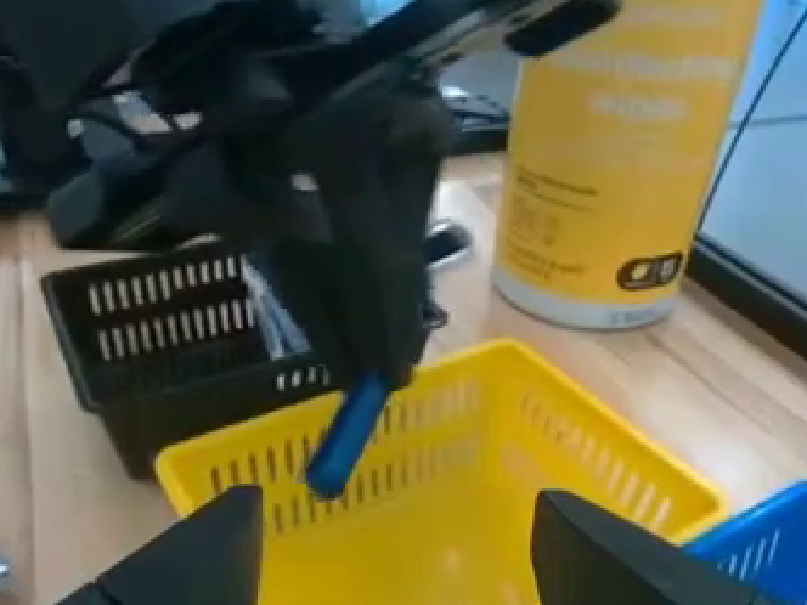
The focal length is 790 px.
Should you shift left or right to be lined up with the yellow bin at x=416, y=523?
a) left
b) right

b

how far in front of the tool tip is the yellow bin at x=416, y=523, along the approach
a) 33 in
b) 15 in
c) 73 in
d) 7 in

d

To aim at the yellow bin at x=416, y=523, must I shift up or down in what my camera sees?
a) up
b) down

b

